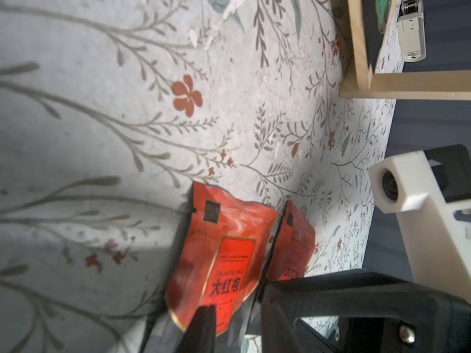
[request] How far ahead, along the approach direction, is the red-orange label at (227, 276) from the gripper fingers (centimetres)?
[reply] Roughly 3 cm
